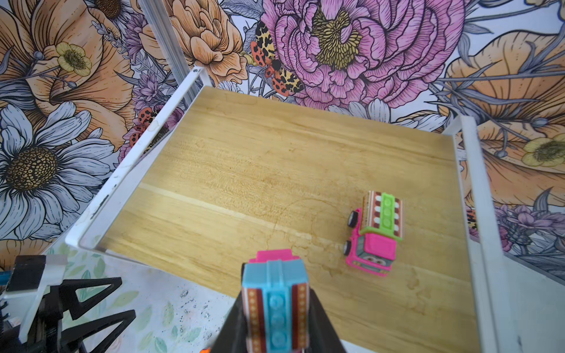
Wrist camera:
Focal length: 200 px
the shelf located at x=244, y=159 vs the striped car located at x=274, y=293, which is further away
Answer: shelf
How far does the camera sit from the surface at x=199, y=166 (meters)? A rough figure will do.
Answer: 0.20
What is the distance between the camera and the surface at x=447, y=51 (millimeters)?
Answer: 290
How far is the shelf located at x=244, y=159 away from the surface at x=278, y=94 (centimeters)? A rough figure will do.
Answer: 39
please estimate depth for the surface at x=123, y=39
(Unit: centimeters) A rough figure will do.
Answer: 50
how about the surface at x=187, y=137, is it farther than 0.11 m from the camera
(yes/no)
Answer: yes
